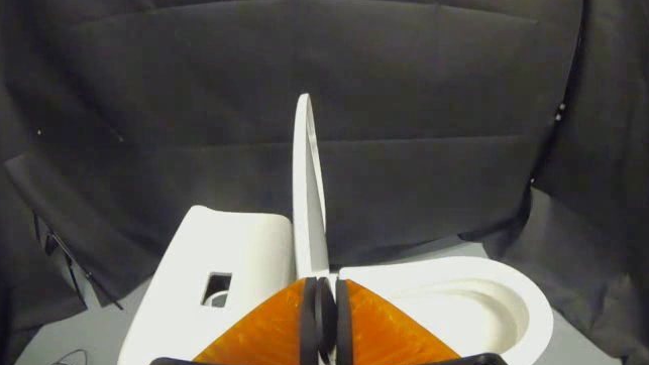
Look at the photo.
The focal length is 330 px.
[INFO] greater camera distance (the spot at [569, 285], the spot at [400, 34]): the spot at [569, 285]
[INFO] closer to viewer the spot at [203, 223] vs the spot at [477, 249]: the spot at [203, 223]
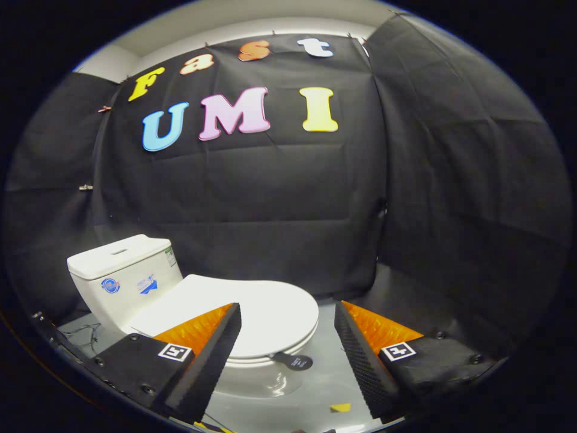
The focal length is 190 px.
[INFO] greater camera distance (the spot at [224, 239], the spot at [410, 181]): the spot at [224, 239]
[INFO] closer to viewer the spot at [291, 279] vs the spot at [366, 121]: the spot at [366, 121]
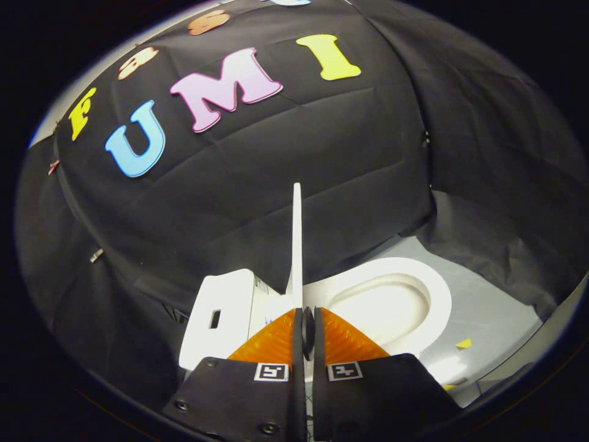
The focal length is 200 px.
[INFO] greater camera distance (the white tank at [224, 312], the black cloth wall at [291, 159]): the black cloth wall
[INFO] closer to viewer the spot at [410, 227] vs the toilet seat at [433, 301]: the toilet seat at [433, 301]
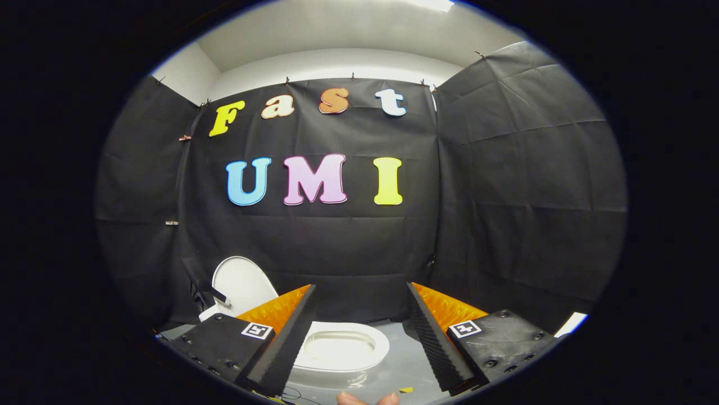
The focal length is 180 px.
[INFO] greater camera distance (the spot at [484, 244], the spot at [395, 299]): the spot at [395, 299]
